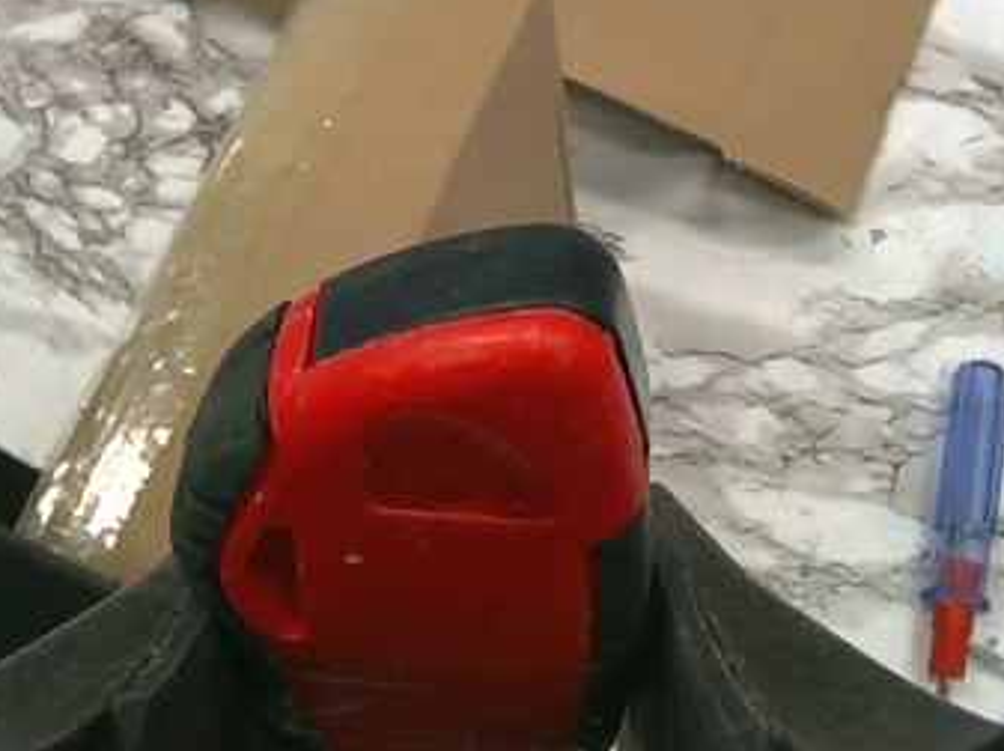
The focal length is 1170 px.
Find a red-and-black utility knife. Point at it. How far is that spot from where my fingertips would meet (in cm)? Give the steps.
Where the fingertips would meet: pixel (469, 510), depth: about 14.9 cm
Red-and-black utility knife: pixel (418, 555), depth: about 9.2 cm
Ahead = object depth - fingertip depth = 9.2 - 14.9 = -5.7 cm
Right of the fingertips: about -0.2 cm
Down from the fingertips: about -0.4 cm
Distance = sqrt(ahead^2 + right^2 + down^2) = sqrt((-5.7)^2 + (-0.2)^2 + (-0.4)^2) = 5.7 cm
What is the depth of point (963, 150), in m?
0.499
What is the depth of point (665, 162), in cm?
50.9
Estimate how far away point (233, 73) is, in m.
0.546
